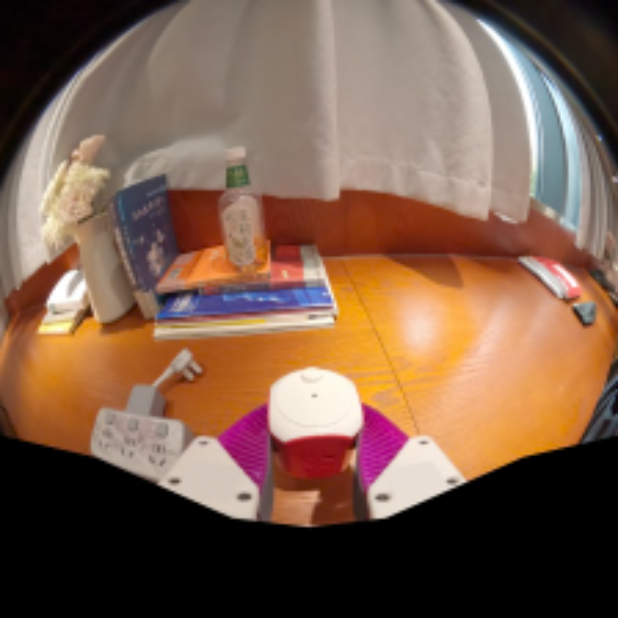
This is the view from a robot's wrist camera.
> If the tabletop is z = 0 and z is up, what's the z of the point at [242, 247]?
4.1 in.
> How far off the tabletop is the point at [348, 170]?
7.8 in.
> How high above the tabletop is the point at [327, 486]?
0.0 in.
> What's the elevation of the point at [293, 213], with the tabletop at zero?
4.2 in.
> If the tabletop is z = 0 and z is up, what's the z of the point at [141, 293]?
2.3 in.
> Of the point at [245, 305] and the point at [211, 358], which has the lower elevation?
The point at [211, 358].
